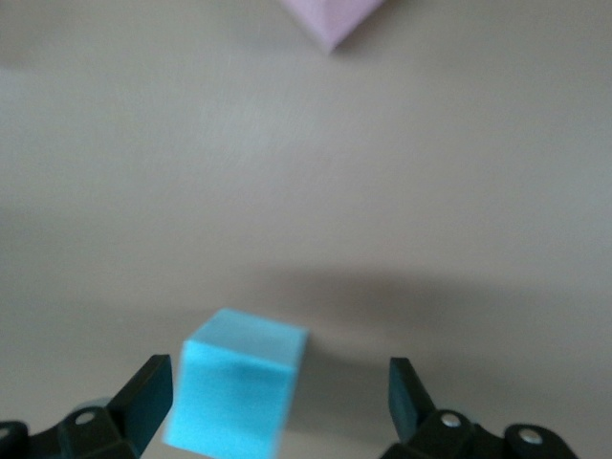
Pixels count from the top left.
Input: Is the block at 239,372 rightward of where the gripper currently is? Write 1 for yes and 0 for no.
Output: 0
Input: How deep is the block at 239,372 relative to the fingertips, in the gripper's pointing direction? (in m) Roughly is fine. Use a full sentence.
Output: Along the gripper's pointing direction, the block at 239,372 lies ahead of the fingertips by 0.03 meters.
